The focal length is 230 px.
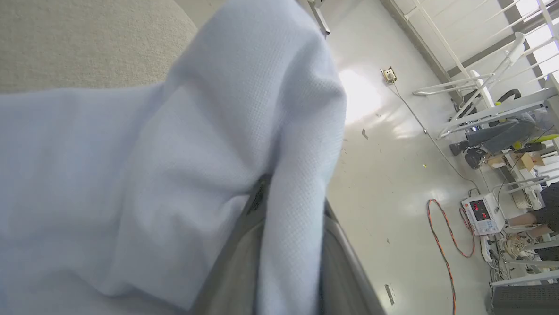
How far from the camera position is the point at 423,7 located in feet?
7.734

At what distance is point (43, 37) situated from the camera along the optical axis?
0.535ft

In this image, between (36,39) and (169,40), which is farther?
(169,40)

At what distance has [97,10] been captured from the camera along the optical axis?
0.663 feet

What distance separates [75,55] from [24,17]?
43 mm

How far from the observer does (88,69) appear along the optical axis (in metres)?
0.175

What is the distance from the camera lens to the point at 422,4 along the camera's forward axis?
234.9 centimetres

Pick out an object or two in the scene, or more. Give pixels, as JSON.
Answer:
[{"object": "glossy floor", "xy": [392, 188]}, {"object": "orange cable", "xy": [441, 249]}]

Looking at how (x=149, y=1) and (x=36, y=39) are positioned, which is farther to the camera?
(x=149, y=1)

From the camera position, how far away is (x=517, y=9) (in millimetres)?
2148

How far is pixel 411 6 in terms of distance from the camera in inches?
94.34

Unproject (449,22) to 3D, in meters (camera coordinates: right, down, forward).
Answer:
(1.758, -1.397, 2.366)

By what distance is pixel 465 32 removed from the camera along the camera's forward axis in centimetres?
237.1

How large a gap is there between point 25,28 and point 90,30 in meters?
0.043

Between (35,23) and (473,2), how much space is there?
3.196 metres

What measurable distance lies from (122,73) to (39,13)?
0.072m

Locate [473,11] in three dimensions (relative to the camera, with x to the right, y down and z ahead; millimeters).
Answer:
(1911, -1440, 2221)
